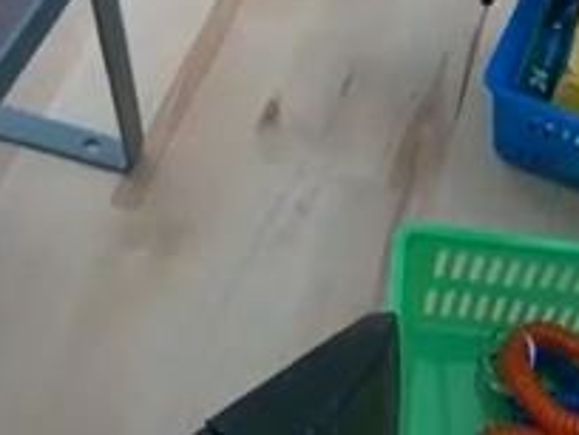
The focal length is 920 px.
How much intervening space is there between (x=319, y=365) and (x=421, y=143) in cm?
34.7

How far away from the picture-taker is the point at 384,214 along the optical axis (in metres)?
0.408

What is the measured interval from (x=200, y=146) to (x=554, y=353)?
0.180 metres

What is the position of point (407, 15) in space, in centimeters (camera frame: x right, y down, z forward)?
(6.1, -10.4, 47.1)

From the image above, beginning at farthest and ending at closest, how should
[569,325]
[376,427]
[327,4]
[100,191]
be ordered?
[327,4] → [100,191] → [569,325] → [376,427]

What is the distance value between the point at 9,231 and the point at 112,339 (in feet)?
0.211

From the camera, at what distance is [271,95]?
440 mm

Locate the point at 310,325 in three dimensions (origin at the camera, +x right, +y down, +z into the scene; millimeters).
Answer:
(10, 43, 380)

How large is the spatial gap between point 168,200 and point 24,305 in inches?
2.76

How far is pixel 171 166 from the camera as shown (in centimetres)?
41.7

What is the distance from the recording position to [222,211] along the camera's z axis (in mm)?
406

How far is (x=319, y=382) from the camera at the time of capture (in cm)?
8.5

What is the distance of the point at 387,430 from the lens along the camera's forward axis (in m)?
0.094

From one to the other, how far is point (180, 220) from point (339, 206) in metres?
0.067

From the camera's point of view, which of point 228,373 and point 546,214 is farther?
point 546,214

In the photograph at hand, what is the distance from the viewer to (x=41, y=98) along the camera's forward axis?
1.423 feet

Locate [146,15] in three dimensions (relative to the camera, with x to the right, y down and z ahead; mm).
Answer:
(-66, -97, 462)

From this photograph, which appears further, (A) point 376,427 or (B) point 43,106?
(B) point 43,106

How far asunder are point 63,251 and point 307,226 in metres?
0.098

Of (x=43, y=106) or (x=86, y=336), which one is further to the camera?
(x=43, y=106)

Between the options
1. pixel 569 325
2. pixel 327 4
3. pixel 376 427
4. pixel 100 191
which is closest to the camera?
pixel 376 427

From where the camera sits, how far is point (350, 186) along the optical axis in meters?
0.415

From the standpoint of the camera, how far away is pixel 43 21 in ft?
0.938
